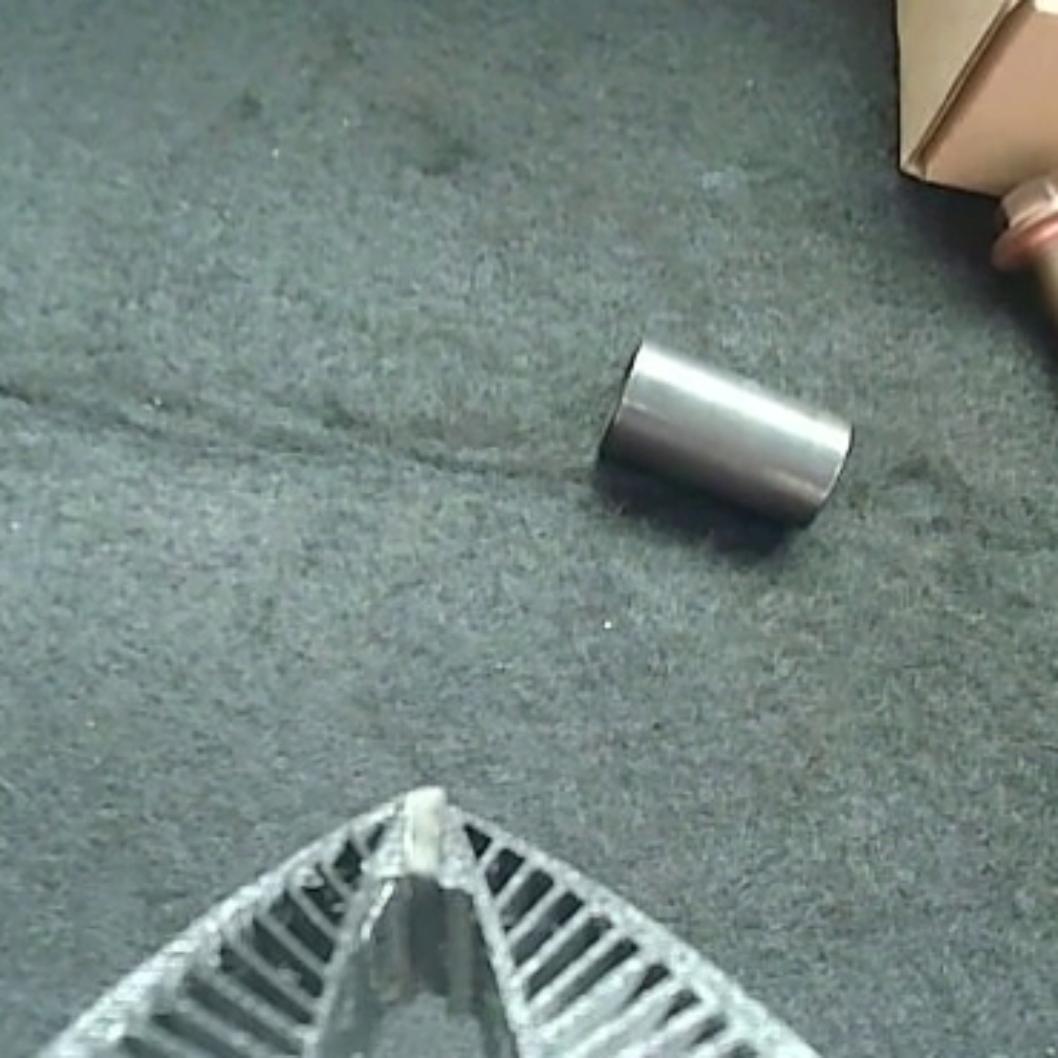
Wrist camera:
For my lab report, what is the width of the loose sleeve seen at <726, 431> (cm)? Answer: About 1.7cm.
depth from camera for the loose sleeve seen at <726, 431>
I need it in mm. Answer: About 184mm.
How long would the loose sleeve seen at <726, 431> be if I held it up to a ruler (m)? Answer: About 0.033m.
